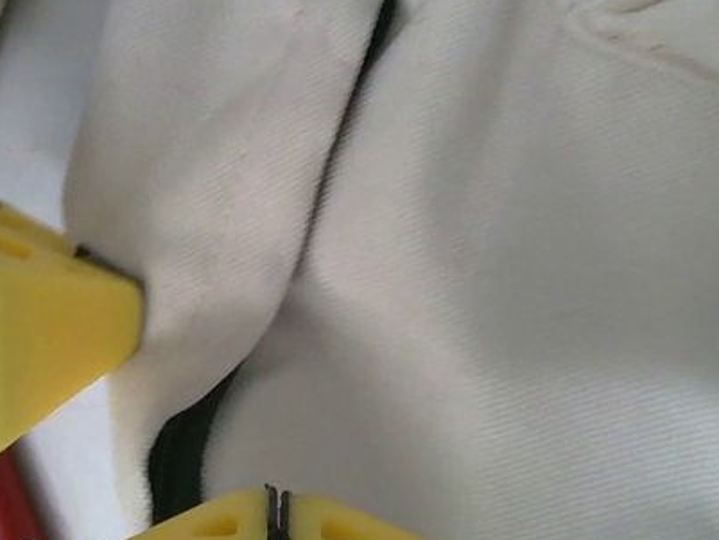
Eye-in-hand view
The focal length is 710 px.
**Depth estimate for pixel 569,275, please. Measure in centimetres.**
14.6

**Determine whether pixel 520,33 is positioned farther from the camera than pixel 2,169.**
No.

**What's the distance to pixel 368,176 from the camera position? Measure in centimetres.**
15.1

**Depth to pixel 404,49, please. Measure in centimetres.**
14.7

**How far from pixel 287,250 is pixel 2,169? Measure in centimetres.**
13.4

